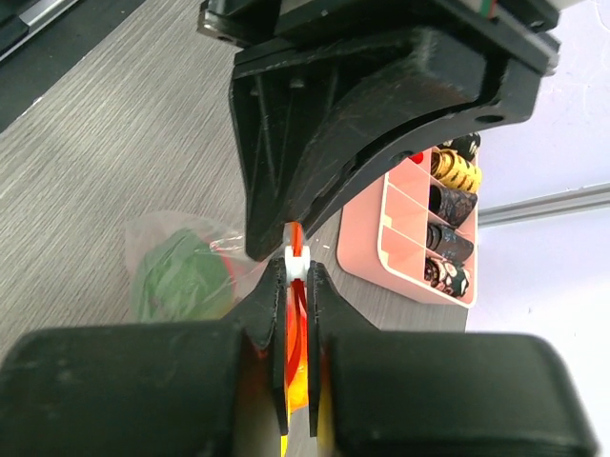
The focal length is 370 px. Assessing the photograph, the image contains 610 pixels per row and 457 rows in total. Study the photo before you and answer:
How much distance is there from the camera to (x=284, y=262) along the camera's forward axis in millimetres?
142

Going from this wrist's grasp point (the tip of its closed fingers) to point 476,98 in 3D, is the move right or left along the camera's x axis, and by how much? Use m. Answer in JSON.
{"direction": "right", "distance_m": 0.043}

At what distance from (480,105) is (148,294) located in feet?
1.05

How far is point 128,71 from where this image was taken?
1.182 ft

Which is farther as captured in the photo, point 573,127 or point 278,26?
point 573,127

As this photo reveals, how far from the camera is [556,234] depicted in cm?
66.7

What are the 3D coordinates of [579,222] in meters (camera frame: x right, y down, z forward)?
(0.480, -0.010, 0.651)

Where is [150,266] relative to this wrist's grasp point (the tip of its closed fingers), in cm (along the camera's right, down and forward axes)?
(-14.1, 1.7, 19.3)

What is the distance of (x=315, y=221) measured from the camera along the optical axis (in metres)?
0.15

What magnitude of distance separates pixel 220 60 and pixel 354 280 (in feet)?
1.07

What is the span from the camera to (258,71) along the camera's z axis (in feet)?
0.42

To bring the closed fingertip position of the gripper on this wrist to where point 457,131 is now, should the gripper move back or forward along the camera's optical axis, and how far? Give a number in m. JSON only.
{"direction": "back", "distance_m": 0.033}

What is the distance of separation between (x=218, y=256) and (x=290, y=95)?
0.919 feet

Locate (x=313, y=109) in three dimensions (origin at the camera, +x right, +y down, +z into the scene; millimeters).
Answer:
(2, -38, 119)

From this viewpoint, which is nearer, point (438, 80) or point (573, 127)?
point (438, 80)

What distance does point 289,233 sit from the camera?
5.53 inches

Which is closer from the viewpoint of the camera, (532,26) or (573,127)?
(532,26)

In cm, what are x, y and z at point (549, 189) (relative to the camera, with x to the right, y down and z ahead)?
(44.3, -7.0, 67.4)

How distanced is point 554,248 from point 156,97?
0.68 m

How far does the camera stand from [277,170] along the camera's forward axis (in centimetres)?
14.0

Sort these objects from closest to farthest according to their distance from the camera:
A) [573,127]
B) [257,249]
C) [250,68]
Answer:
1. [250,68]
2. [257,249]
3. [573,127]

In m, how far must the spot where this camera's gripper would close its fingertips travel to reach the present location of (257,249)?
0.03

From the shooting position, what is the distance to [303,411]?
424 millimetres

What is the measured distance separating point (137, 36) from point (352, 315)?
0.40 metres

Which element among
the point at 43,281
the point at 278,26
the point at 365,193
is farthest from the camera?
the point at 365,193

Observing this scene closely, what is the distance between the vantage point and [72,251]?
1.000 feet

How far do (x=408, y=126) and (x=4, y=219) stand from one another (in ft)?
1.02
